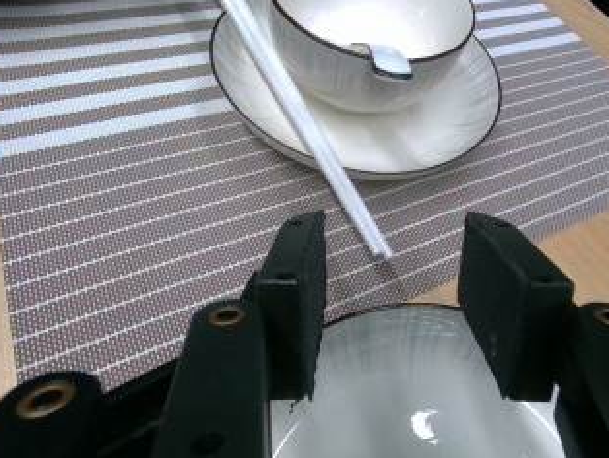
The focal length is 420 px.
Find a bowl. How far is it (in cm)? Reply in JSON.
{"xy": [369, 49], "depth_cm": 18.8}
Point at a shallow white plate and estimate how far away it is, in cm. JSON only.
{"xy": [408, 404], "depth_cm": 17.5}
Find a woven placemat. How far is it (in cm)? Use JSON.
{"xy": [148, 196], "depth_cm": 21.8}
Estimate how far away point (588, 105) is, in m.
0.33
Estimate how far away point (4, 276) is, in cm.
18.5
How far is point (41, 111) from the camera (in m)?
0.23
